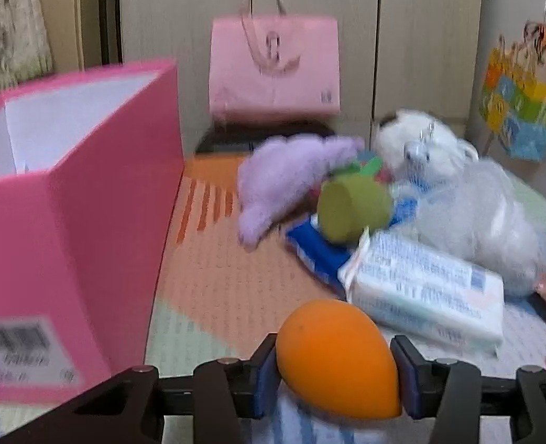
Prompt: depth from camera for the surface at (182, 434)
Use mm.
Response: 137 mm

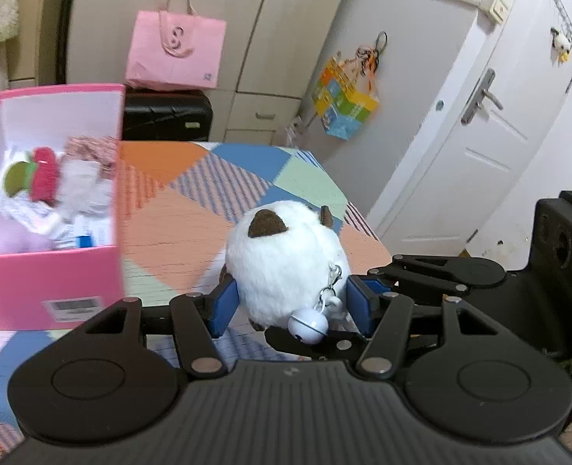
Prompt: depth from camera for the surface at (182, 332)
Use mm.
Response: 76 mm

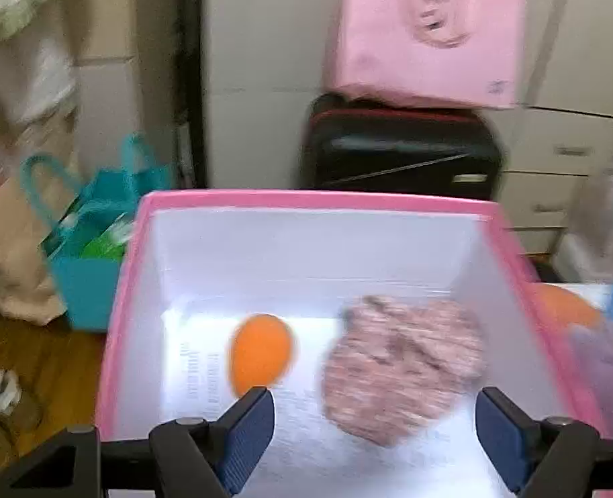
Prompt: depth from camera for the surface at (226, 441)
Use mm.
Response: 106 mm

